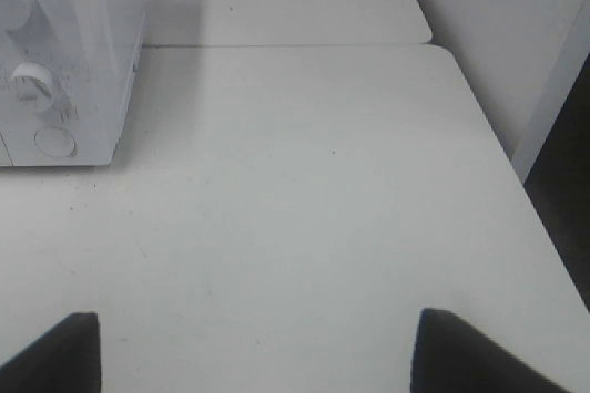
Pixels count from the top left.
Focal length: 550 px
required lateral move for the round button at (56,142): left
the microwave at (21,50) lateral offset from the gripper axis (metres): left: 0.179
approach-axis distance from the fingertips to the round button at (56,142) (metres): 0.400
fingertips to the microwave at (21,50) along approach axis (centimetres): 36.0
